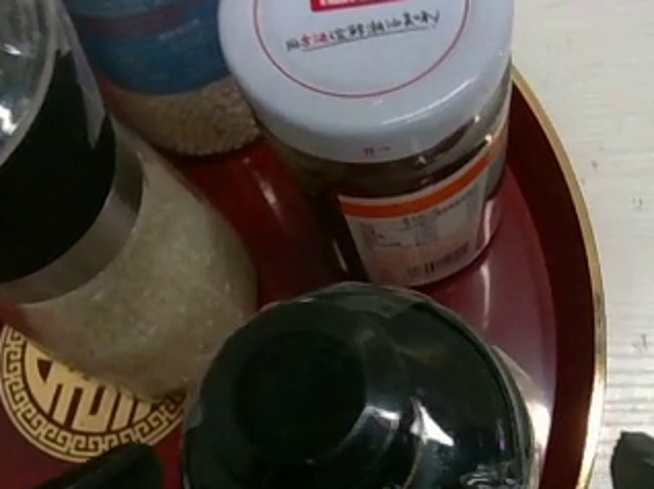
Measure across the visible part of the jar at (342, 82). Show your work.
Real size ≈ 5.7 cm
Edges: (235, 77), (509, 90)
Size in pixels = sqrt((509 - 235)^2 + (90 - 77)^2) = 274 px
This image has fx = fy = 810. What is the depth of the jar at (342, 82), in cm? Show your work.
Distance = focal length * real size / size in pixels = 810 * 5.7 / 274 = 16.9 cm
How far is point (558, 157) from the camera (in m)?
0.228
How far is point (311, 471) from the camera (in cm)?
9.4
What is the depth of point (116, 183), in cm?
16.3
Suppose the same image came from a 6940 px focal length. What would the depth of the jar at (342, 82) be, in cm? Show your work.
Distance = focal length * real size / size in pixels = 6940 * 5.7 / 274 = 144.4 cm
